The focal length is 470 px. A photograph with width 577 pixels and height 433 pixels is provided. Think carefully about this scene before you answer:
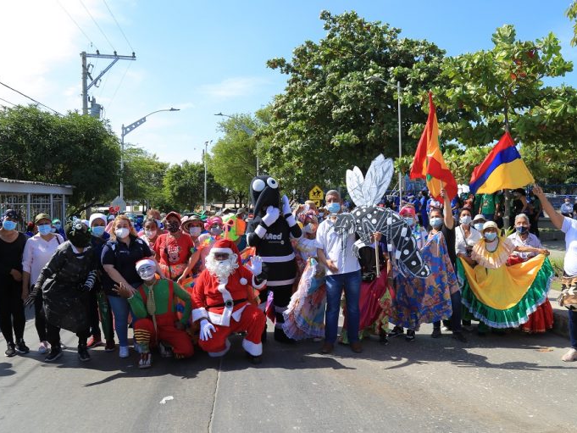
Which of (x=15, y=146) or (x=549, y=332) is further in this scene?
(x=15, y=146)

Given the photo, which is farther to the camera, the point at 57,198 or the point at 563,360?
the point at 57,198

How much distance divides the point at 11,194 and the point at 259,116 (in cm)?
3347

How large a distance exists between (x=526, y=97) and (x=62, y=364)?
8.46 meters

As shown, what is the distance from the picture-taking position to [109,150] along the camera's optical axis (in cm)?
2205

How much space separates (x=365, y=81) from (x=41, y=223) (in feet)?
50.3

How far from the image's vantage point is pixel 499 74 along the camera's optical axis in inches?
323

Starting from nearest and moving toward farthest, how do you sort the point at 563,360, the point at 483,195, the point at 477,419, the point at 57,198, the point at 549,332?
the point at 477,419 → the point at 563,360 → the point at 549,332 → the point at 483,195 → the point at 57,198

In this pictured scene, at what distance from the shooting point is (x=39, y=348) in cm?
585

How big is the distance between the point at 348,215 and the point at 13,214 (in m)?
4.10

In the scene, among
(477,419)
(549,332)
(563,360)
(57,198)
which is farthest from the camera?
(57,198)

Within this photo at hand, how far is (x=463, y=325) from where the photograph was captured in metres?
6.60

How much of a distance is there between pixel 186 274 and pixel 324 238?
6.74 ft

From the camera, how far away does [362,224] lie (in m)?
5.49

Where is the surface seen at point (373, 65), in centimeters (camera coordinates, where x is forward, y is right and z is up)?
(1933, 349, 620)

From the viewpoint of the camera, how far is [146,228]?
7.44 metres

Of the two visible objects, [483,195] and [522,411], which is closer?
[522,411]

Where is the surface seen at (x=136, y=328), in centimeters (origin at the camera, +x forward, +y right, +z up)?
(526, -170, -125)

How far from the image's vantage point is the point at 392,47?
67.3 feet

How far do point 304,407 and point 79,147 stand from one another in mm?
19827

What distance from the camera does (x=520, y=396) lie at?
4260 millimetres

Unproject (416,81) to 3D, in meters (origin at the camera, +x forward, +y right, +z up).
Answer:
(18.20, 4.96, 5.22)

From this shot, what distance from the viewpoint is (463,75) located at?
28.5ft
